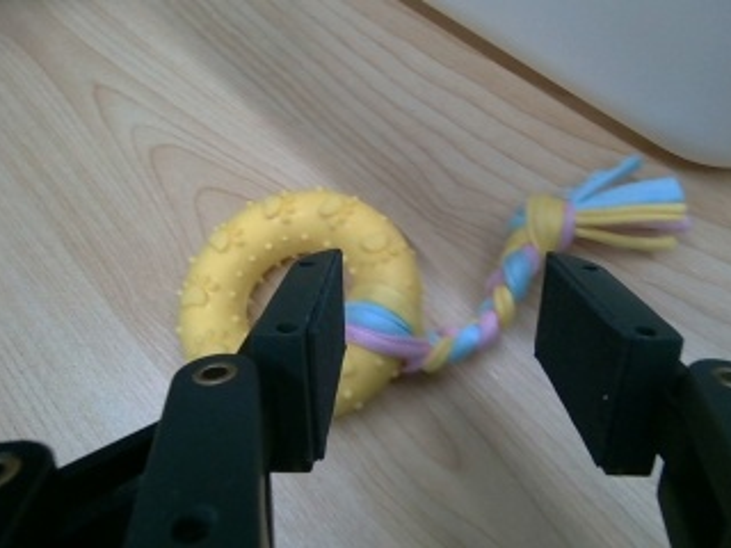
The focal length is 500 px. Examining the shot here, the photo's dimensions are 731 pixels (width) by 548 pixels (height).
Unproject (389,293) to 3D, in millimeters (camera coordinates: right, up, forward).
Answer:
(6, -5, 128)

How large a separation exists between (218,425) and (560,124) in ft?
0.51

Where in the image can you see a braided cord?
(489, 309)

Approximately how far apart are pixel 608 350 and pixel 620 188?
0.271 ft

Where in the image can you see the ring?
[250, 259]

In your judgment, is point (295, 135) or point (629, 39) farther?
point (295, 135)

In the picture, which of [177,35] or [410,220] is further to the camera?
[177,35]

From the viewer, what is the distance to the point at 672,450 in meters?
0.07

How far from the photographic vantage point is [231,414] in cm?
6.2

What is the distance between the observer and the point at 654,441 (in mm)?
72

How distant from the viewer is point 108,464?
0.208ft

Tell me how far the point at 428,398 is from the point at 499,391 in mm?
20

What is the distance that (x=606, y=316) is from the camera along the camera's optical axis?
2.95 inches

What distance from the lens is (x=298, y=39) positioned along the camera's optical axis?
0.20 m

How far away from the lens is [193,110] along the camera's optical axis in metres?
0.19

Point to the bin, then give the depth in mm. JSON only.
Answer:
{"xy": [693, 69], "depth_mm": 127}

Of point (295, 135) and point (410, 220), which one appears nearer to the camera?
point (410, 220)

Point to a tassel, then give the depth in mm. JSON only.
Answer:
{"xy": [624, 211], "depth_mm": 131}

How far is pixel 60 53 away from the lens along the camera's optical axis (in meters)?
0.22

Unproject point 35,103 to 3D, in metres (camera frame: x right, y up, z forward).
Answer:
(-0.132, 0.068, 0.207)

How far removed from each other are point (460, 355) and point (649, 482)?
57 millimetres
